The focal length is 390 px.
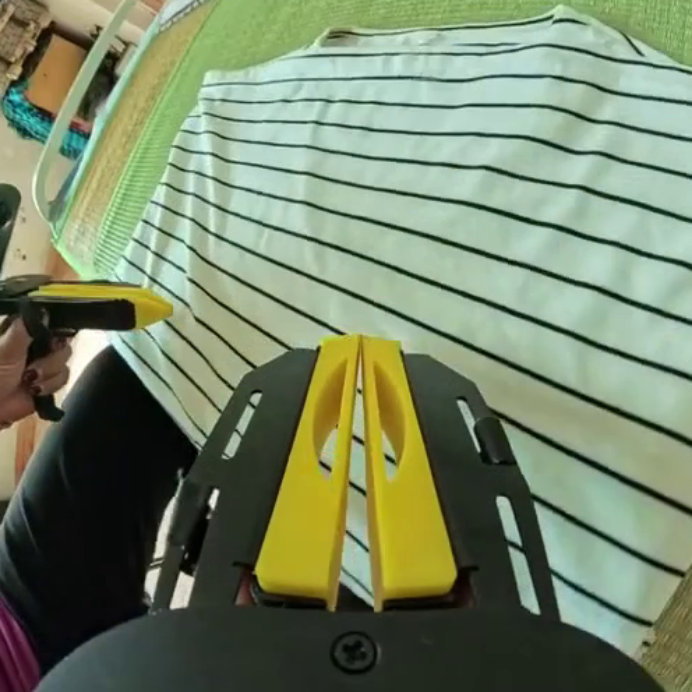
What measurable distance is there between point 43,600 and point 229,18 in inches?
32.47

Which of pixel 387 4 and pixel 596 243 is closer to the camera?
pixel 596 243

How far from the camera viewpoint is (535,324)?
0.565 ft

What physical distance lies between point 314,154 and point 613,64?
0.723 feet

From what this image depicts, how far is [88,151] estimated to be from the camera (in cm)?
75.4

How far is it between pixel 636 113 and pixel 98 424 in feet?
1.78

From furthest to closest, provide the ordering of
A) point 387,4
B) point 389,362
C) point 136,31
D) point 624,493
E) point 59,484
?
point 136,31 → point 59,484 → point 387,4 → point 624,493 → point 389,362

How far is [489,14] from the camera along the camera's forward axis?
221 mm

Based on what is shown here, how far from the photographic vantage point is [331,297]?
24.8 cm

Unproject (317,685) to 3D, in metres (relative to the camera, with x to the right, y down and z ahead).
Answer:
(-0.004, 0.045, 0.040)

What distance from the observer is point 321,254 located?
0.26m

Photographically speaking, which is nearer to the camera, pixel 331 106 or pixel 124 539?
pixel 331 106

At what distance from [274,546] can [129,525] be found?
0.42 meters

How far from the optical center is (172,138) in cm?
48.0

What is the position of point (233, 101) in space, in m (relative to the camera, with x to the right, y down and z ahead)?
(-0.125, -0.270, 0.371)

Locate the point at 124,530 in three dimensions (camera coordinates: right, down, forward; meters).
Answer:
(-0.249, 0.205, 0.366)

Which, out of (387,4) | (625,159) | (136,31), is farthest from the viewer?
(136,31)

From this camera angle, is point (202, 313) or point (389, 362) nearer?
point (389, 362)

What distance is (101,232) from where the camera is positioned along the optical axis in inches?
22.29

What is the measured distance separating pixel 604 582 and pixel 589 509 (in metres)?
0.03

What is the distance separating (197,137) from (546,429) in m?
0.44

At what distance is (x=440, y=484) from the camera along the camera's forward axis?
0.244 ft

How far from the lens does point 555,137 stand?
7.01 inches
